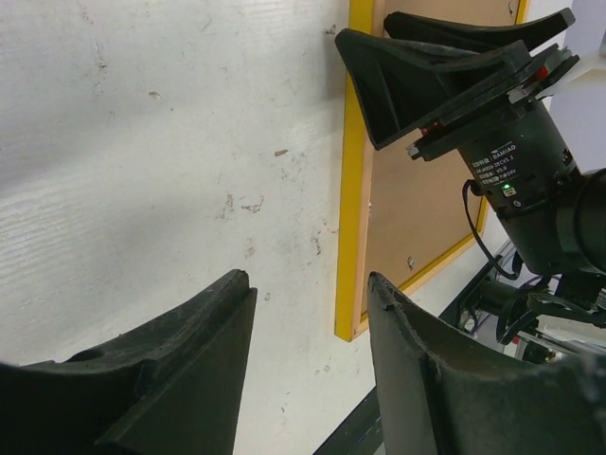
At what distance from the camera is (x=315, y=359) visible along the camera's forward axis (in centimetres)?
39.8

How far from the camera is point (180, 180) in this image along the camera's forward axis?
0.232 meters

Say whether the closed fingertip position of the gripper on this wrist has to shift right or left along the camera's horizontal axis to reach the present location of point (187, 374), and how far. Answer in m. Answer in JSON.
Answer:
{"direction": "left", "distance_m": 0.024}

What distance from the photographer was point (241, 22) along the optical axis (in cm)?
23.1

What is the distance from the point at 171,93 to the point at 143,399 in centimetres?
18.4

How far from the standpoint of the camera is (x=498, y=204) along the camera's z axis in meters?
0.263

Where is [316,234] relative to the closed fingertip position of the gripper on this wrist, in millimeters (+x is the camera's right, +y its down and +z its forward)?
(10, -13, 191)

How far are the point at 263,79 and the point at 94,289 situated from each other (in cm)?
15.4

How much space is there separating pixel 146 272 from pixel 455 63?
0.671 feet

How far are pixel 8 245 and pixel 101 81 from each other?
3.24 inches

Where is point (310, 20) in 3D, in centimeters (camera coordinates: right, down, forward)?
(0.5, -13.5, 26.8)

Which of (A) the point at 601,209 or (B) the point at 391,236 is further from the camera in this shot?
(B) the point at 391,236

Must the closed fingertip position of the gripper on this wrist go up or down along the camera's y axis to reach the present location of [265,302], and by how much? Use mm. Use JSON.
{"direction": "down", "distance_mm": 39}

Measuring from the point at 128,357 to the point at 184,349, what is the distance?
0.036ft

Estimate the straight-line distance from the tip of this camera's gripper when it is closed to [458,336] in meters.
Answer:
0.072

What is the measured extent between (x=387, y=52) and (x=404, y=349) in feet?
0.700

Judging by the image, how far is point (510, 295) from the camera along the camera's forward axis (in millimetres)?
711

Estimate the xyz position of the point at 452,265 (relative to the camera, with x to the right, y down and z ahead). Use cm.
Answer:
(22.6, 5.8, 61.0)

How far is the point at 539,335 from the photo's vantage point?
2.093 feet

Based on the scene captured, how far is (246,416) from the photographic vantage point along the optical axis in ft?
1.120

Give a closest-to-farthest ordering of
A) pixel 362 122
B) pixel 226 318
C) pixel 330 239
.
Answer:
pixel 226 318 → pixel 362 122 → pixel 330 239

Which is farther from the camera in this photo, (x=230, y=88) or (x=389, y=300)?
(x=230, y=88)

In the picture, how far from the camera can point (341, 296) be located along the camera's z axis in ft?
1.259

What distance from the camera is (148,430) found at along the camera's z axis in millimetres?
64

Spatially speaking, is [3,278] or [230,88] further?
[230,88]

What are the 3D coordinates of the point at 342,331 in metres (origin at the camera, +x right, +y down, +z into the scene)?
(0.039, 0.101, 0.397)

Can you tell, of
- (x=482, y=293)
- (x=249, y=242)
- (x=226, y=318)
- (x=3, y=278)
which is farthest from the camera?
(x=482, y=293)
